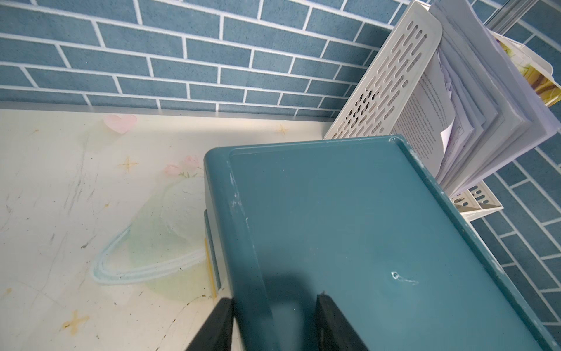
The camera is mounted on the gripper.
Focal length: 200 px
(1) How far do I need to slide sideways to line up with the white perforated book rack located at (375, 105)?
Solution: Estimate: 18.5cm right.
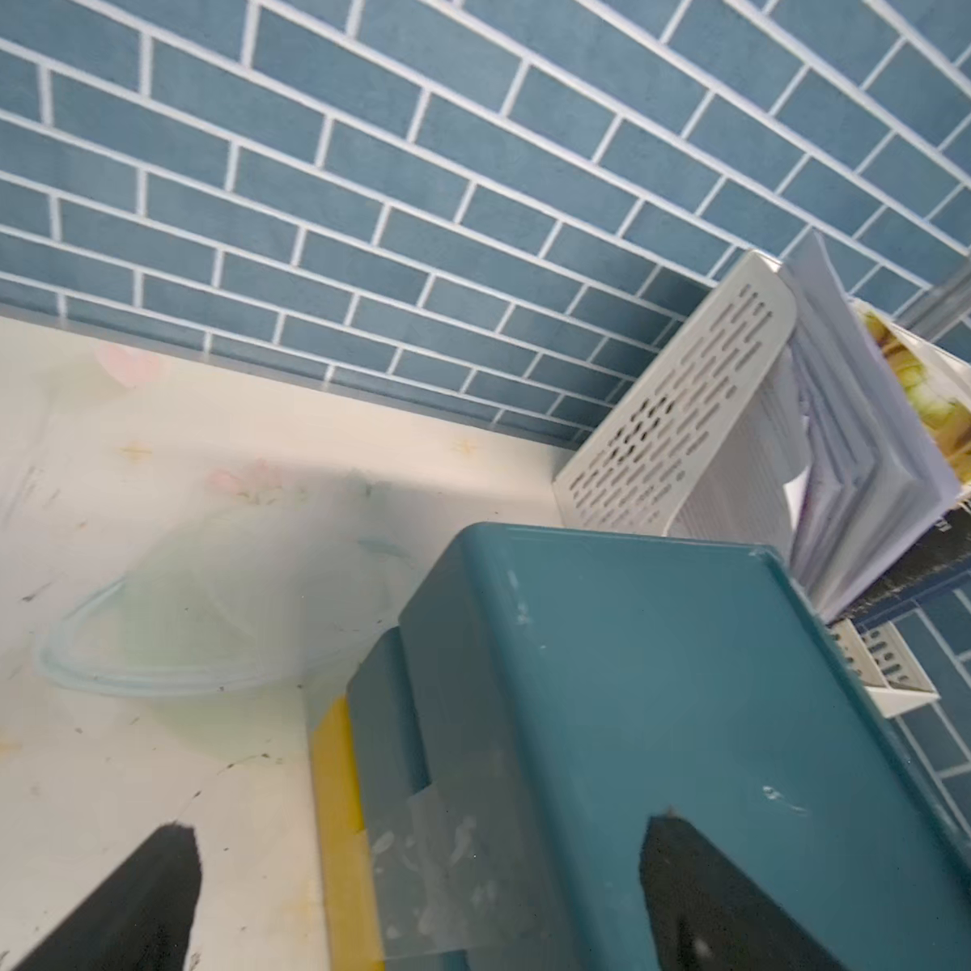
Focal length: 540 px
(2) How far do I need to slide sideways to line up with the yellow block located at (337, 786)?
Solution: Estimate: 4.5cm left.
